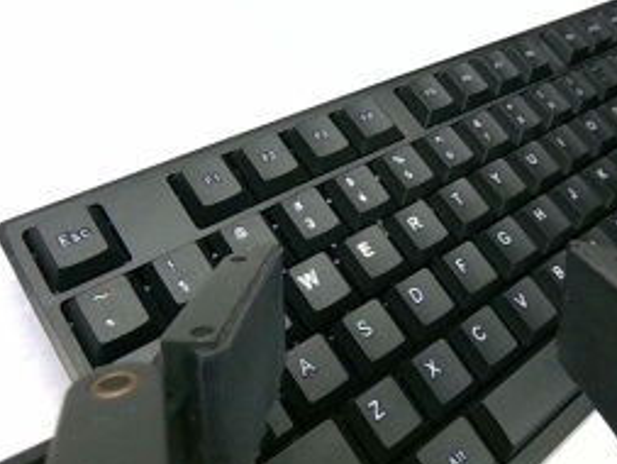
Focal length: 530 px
**Question:** between the spot at (132, 374) and the spot at (564, 235) which is further from camera
**Answer:** spot at (564, 235)

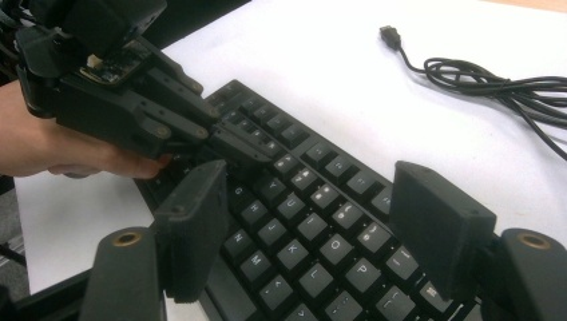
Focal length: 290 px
**Question:** between the spot at (46, 38) and the spot at (475, 145) which is further from camera
**Answer:** spot at (475, 145)

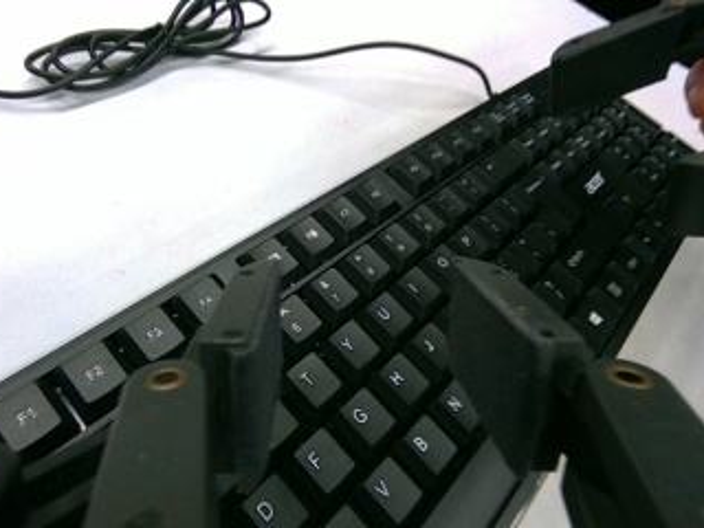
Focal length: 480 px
**Question:** between the spot at (478, 194) and the spot at (441, 280) which is further from camera
**Answer:** spot at (478, 194)

